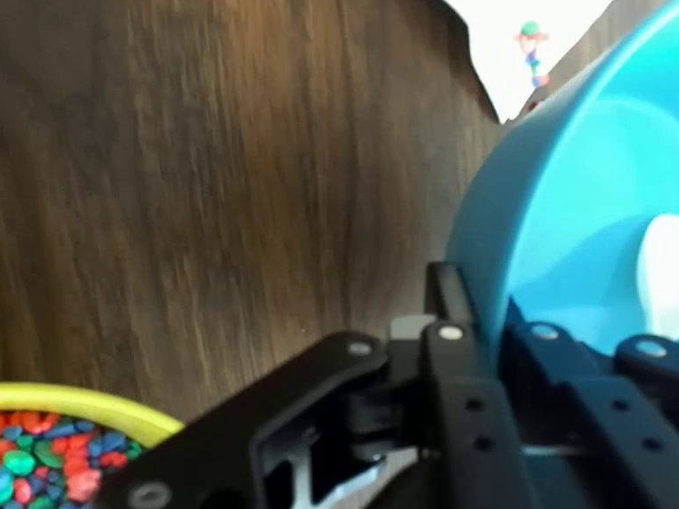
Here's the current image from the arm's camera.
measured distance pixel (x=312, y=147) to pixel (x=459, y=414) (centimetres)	17
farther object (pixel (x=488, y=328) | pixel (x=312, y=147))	pixel (x=312, y=147)
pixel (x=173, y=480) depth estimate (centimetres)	9
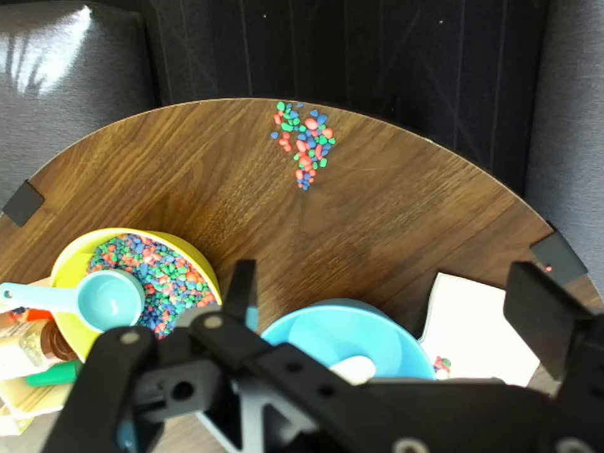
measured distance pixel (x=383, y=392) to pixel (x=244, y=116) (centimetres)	36
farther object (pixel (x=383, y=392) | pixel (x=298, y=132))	pixel (x=298, y=132)
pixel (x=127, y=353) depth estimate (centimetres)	10
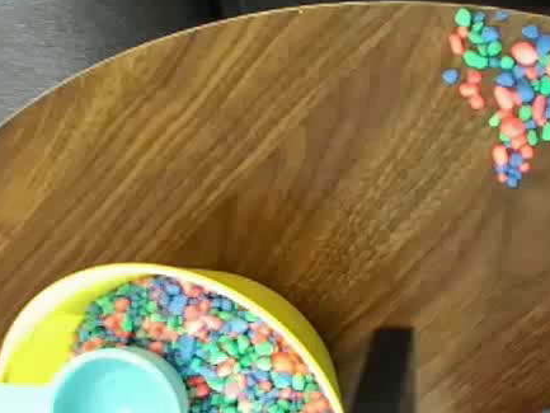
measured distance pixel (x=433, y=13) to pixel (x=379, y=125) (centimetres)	6
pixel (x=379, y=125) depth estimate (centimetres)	43
